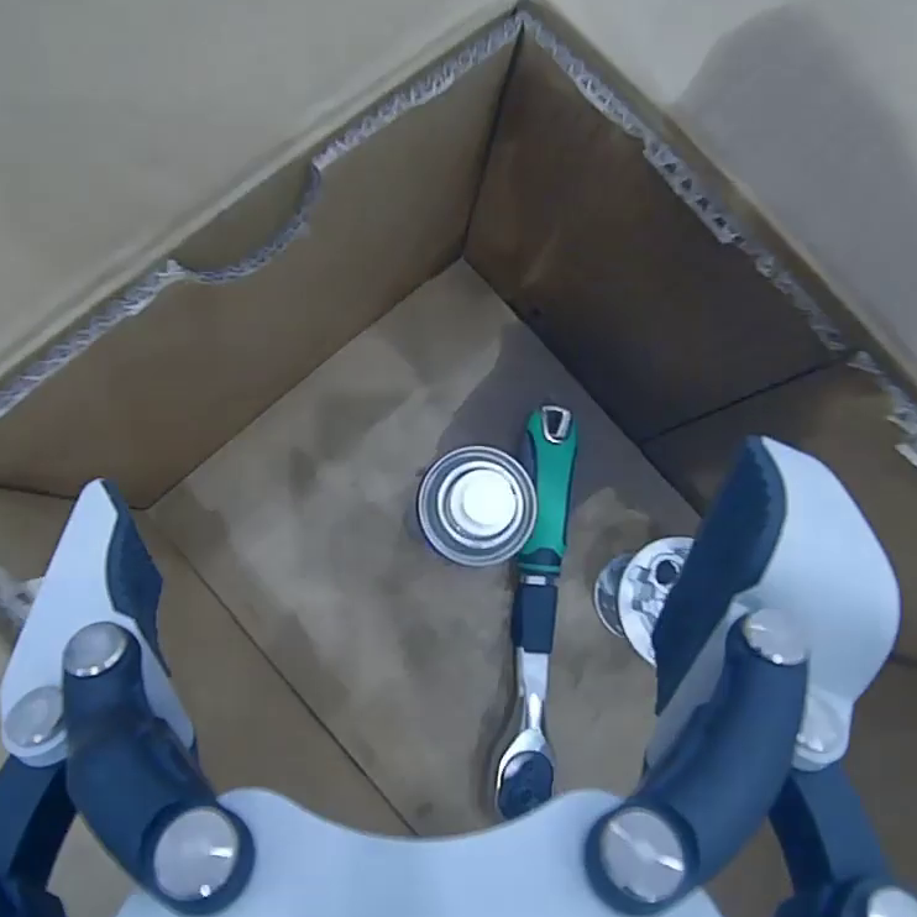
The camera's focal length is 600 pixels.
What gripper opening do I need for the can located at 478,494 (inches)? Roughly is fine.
2 in
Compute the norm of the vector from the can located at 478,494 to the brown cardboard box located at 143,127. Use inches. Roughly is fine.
8 in
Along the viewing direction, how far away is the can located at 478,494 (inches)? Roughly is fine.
11 in
